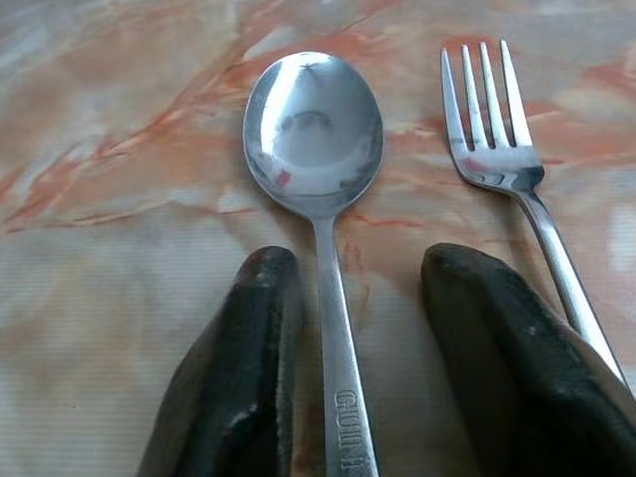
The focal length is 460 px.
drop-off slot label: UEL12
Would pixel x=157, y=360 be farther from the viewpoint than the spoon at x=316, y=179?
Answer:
No.
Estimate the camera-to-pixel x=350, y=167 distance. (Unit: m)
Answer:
It's 0.126m away.
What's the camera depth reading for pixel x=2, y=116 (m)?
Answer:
Close to 0.173m.
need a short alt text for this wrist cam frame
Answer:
Gripper over cutlery on a marbled surface
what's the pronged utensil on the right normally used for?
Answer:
It's used for picking up and eating food.
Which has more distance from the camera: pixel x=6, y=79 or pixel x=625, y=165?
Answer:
Pixel x=6, y=79 is more distant.
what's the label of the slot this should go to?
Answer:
UEL12
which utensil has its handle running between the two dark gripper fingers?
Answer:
the spoon
